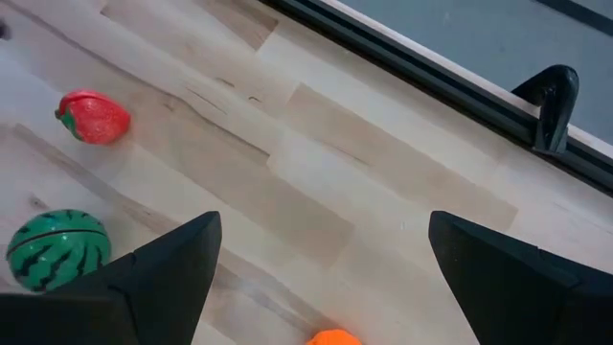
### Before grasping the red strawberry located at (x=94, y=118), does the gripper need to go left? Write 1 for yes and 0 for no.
1

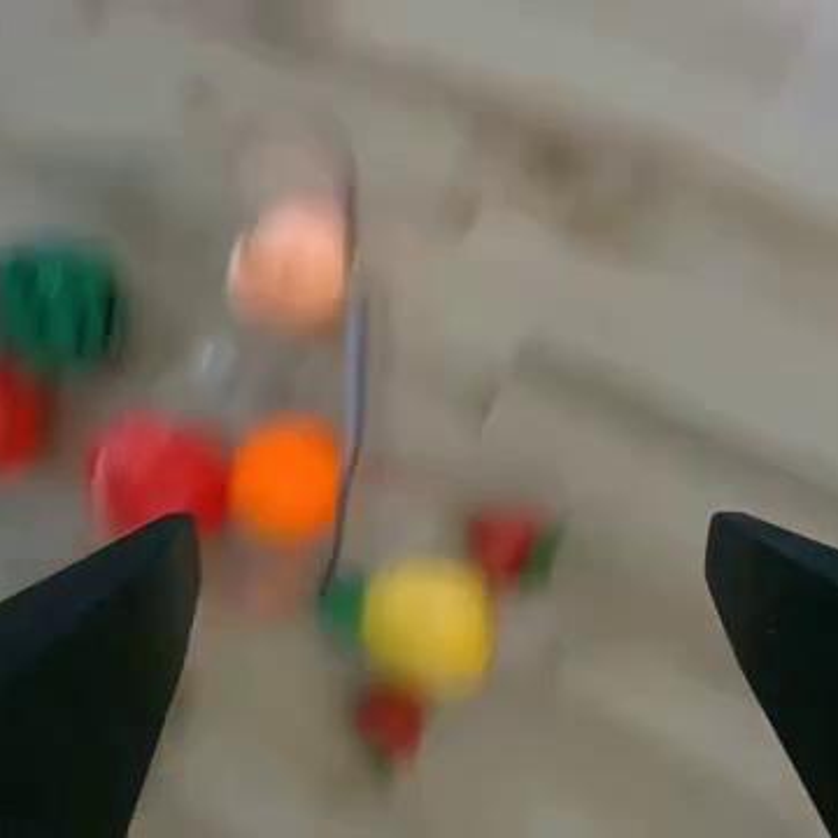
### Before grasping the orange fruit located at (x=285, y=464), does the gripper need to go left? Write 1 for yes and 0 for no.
1

